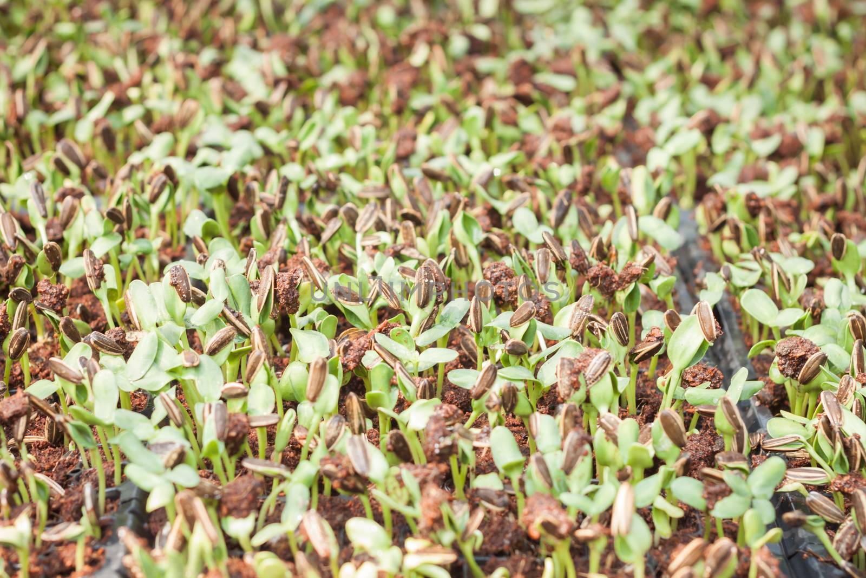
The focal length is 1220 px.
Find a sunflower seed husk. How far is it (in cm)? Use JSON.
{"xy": [623, 511], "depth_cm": 31.3}
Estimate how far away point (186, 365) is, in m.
0.343
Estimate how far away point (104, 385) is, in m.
0.336
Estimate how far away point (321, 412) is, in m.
0.343
